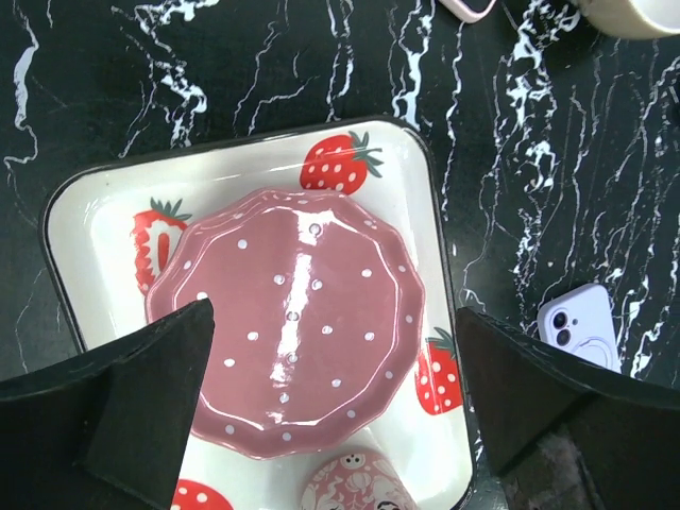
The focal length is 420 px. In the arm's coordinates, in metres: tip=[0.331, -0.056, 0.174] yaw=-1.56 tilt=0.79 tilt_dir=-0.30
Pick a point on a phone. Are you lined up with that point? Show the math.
Phone: pixel (575, 321)
Spot straight below the gripper: (275, 260)
Offset right in the picture ≈ 0.275 m
Offset up in the picture ≈ -0.064 m
Picture right, in the arm's axes = (cos(yaw), sin(yaw)) = (cos(-1.56), sin(-1.56)) = (0.011, -1.000)
Picture up, in the arm's axes = (-sin(yaw), cos(yaw)) = (1.000, 0.011)
Move = offset right × picture right + offset up × picture up = 0.275 × (0.011, -1.000) + (-0.064) × (1.000, 0.011) = (-0.061, -0.276) m
Goal = tip + move = (0.331, -0.056) + (-0.061, -0.276) = (0.270, -0.332) m
Distance to move = √((-0.061)² + (-0.276)²) = 0.283 m
Lined up (within 0.02 m)? 0.283 ≥ 0.02, so no
